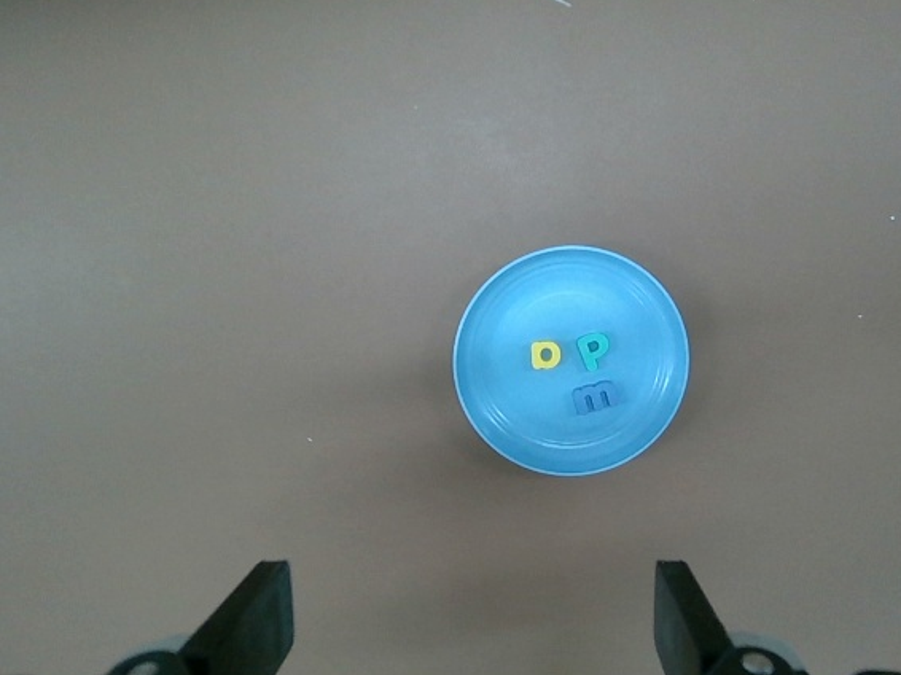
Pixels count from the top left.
Question: Depth of the blue plate at pixel (570, 351) from the viewer, in cm?
Answer: approx. 53.3 cm

Question: Quick one: is the blue plate at pixel (570, 351) under 8 cm wide? True or false?
Answer: false

